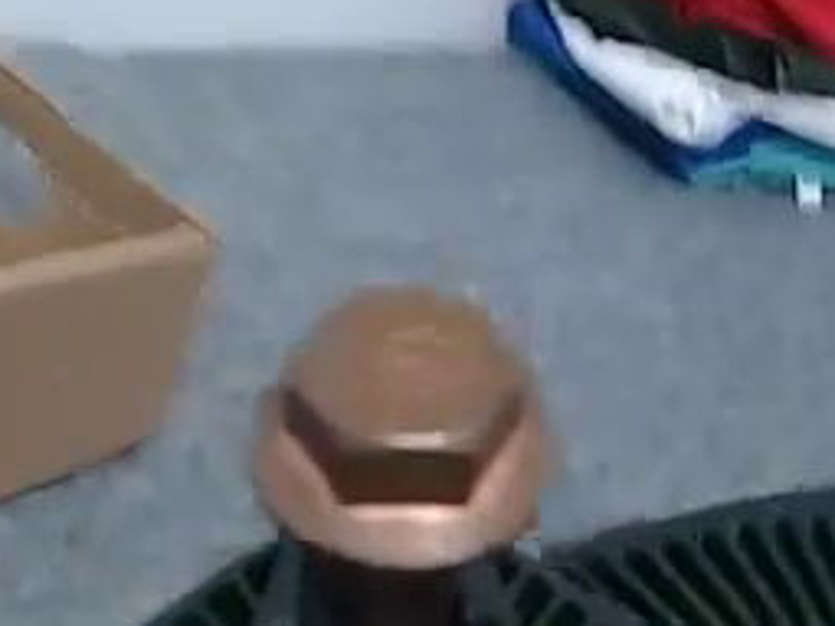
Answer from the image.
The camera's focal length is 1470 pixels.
A gripper closing on the copper-coloured bolt at pixel 404,447 needs an opening of about 20 mm.
